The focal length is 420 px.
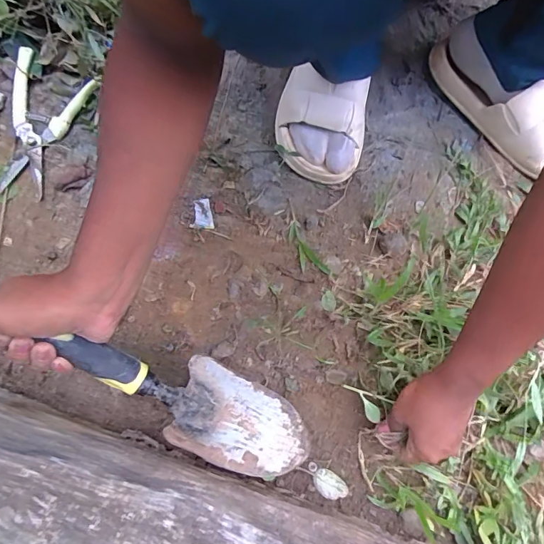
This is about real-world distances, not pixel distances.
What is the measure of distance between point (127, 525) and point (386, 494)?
0.842ft

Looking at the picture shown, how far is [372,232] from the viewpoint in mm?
489

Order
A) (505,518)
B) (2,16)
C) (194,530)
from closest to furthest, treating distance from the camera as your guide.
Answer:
(194,530) → (505,518) → (2,16)

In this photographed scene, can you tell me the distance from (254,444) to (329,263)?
0.684 ft

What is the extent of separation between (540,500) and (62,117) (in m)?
0.690

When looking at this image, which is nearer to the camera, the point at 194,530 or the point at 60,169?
the point at 194,530

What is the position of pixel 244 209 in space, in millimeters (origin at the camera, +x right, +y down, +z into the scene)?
(-31, -74, 501)

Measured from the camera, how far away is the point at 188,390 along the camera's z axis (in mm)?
390

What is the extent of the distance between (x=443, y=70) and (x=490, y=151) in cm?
11.9

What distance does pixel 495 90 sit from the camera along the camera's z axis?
0.467m

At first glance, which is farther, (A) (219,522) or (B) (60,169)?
(B) (60,169)

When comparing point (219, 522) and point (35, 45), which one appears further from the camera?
point (35, 45)

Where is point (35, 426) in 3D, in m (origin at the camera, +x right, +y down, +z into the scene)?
(-0.203, 0.132, 0.382)

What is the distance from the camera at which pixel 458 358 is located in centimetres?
32.6

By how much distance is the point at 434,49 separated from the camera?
1.687 feet

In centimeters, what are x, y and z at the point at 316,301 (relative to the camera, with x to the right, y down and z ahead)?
(5.2, 3.3, 48.1)

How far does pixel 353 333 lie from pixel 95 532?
289 millimetres

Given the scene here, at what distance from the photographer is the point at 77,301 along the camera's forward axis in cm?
30.7

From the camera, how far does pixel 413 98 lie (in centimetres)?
53.0

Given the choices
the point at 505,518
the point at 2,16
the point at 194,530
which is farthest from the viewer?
the point at 2,16

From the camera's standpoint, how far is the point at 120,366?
35.3 centimetres

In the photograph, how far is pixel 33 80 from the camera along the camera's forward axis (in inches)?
20.82

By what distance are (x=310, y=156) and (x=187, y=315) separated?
0.234 metres
